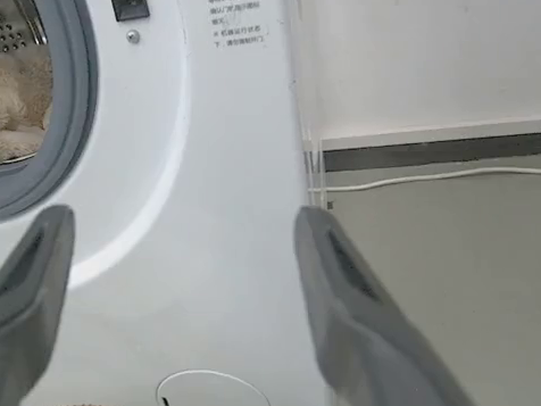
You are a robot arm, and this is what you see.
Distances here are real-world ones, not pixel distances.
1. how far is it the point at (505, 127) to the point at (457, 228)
My estimate is 19.3 centimetres.
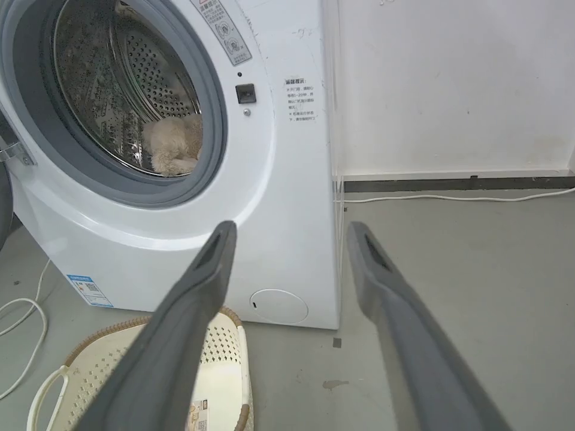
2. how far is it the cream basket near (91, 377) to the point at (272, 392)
My estimate is 33.4 centimetres.
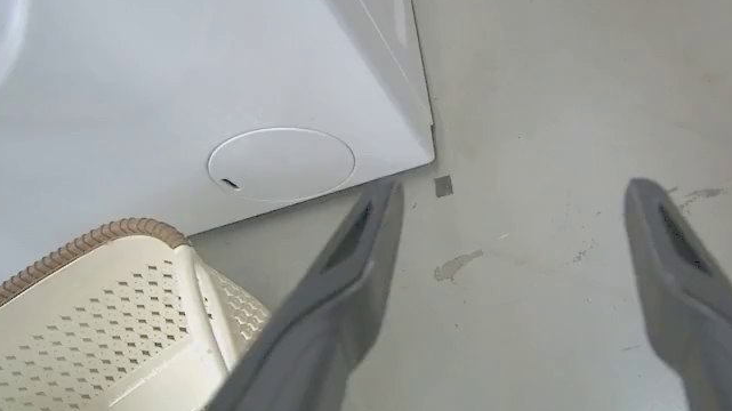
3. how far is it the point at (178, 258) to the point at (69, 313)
My estimate is 15.6 centimetres.
